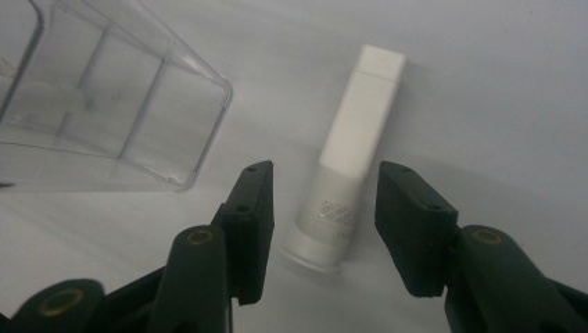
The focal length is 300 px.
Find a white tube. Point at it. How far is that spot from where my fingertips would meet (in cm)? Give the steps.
Where the fingertips would meet: at (317, 184), depth ≈ 11.2 cm
White tube: at (319, 233), depth ≈ 11.2 cm
Ahead = object depth - fingertip depth = 11.2 - 11.2 = 0.0 cm
Right of the fingertips ≈ 0.1 cm
Down from the fingertips ≈ 1.8 cm
Distance = sqrt(ahead^2 + right^2 + down^2) = sqrt(0.0^2 + 0.1^2 + 1.8^2) = 1.8 cm
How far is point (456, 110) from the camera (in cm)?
12.9
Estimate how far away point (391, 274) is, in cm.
12.9
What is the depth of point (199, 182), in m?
0.147
